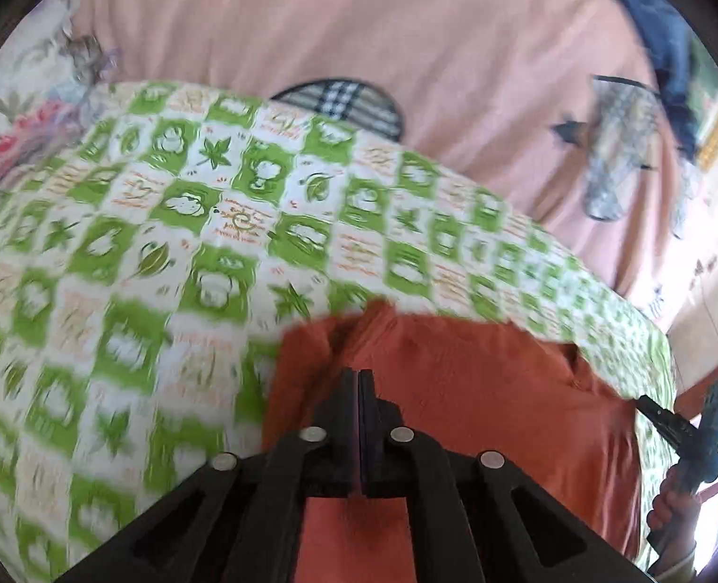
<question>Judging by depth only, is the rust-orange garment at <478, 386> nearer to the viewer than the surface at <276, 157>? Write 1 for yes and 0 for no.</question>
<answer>1</answer>
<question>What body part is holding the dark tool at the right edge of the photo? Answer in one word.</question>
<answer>hand</answer>
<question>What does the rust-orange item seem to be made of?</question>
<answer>fabric</answer>
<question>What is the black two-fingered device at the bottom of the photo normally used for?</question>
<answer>gripping things</answer>
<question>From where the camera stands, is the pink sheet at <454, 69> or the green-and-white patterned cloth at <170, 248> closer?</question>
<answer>Should be the green-and-white patterned cloth.</answer>
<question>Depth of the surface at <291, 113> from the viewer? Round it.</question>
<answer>About 20 cm from the camera.</answer>
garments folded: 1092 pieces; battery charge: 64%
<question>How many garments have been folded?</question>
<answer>1092 pieces</answer>
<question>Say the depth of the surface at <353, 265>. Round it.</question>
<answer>About 20 cm from the camera.</answer>
